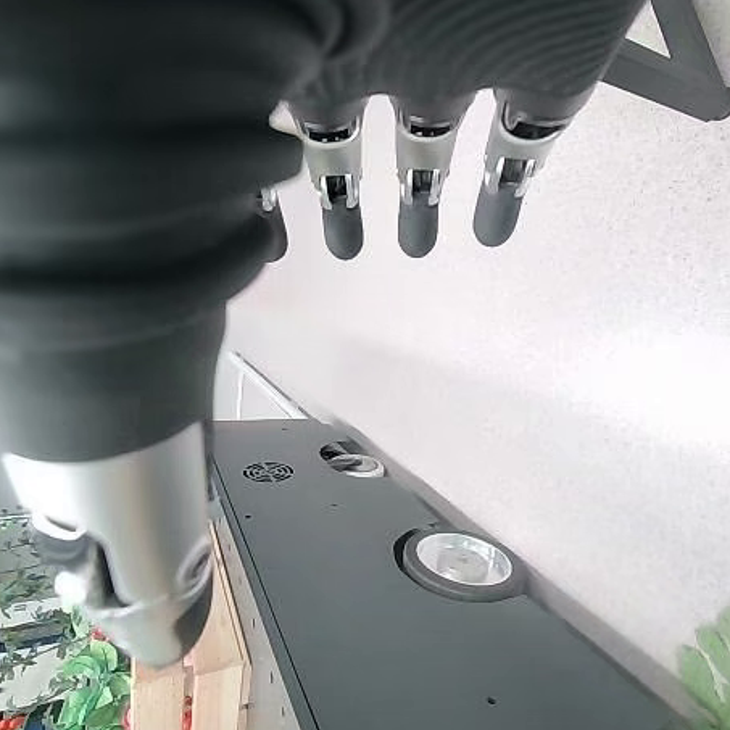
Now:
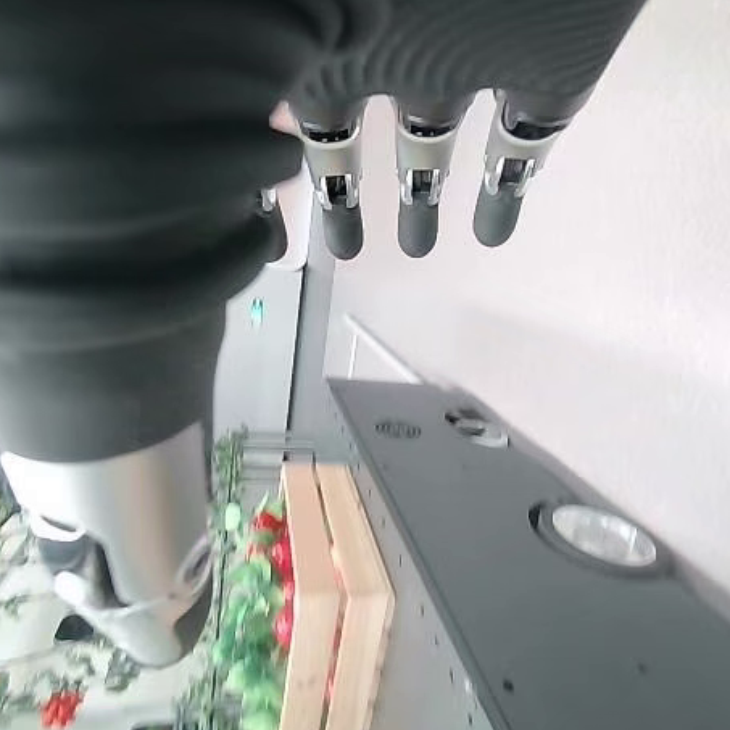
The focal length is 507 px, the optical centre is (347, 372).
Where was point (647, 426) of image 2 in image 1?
[494, 445]
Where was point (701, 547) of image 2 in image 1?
[548, 558]
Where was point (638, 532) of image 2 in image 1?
[498, 551]
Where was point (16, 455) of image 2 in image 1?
on the gripper
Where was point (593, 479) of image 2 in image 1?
[457, 501]
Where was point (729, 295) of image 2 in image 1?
[545, 317]
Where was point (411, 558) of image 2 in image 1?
[265, 616]
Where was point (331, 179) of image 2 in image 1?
on the gripper
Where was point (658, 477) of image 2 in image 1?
[507, 494]
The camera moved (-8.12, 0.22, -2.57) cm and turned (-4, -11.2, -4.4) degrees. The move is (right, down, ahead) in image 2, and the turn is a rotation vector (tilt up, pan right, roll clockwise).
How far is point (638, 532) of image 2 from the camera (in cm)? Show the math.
Match in image 1: (498, 551)
Lens distortion: small
Corrected for the turn = (498, 551) rotated by (4, 11.2, 4.4) degrees = (595, 540)
Shift in x = 595 - 638 = -43 px
Pixels from centre = 595 - 347 = 248 px
Depth = (focal length · move right - pixels from centre · move ahead) / shift = (507 · (-8.12) - 248 · (-2.57)) / (-43) = (-4116.84 - (-637.36)) / (-43) = -3479.48 / (-43) = 80.9 cm
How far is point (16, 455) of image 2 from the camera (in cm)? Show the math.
Match in image 1: it moves with the camera, so can't triangulate
Depth ≈ 6.2 cm
